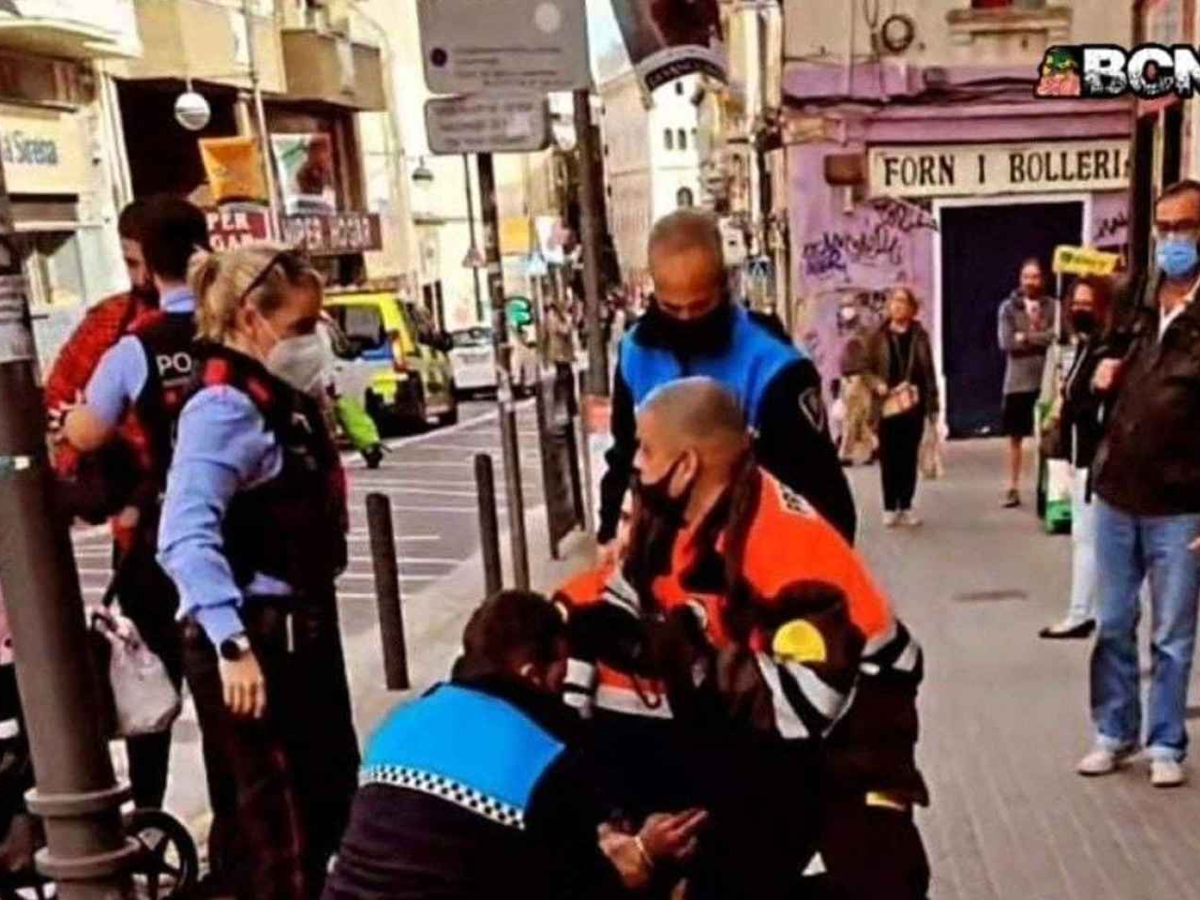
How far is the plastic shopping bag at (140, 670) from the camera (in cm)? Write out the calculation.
Edges: (113, 603), (145, 735)
True span ≈ 34.7 cm
Apparent span = √((145 - 113)² + (735 - 603)²) = 136 px
Focal length ≈ 1460 px
Distance from the camera = focal length · true span / apparent span = 1460 · 34.7 / 136 = 372.5 cm
